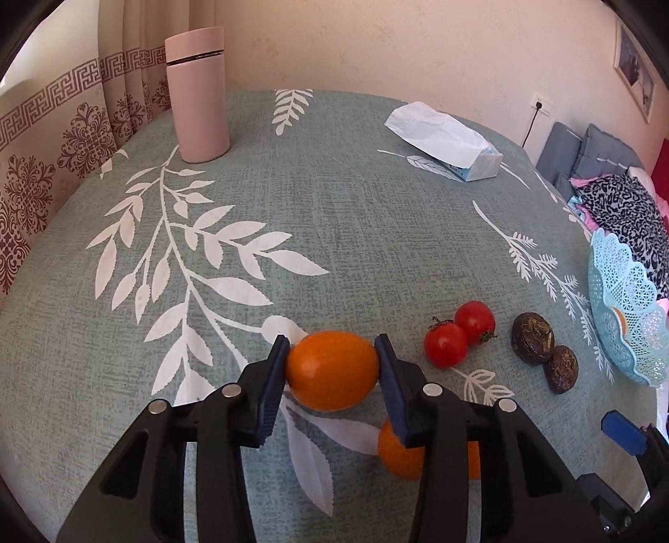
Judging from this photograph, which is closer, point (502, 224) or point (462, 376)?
point (462, 376)

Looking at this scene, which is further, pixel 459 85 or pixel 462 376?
pixel 459 85

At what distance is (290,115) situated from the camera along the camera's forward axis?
325mm

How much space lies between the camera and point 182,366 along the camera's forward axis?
12.0cm

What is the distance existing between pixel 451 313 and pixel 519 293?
0.082 metres

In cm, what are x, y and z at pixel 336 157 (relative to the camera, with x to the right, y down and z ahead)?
(0.6, -13.2, 26.5)

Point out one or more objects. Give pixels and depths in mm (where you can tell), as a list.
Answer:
- pink flask [198, 96]: 190 mm
- basket [627, 309]
- tissue pack [447, 142]: 253 mm
- orange fruit [332, 369]: 98 mm

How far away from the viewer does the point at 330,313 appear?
0.154 m

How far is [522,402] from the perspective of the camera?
0.123 m

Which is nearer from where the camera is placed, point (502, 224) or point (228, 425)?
point (228, 425)

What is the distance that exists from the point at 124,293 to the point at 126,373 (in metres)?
0.059

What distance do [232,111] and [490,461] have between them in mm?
464

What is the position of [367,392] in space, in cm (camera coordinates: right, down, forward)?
(1.6, 5.1, 10.4)

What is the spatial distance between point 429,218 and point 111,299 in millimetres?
269

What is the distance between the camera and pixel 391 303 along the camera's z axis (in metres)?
0.163

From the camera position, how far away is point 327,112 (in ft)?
1.102

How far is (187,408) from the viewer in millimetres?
71

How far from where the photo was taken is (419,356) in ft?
0.467
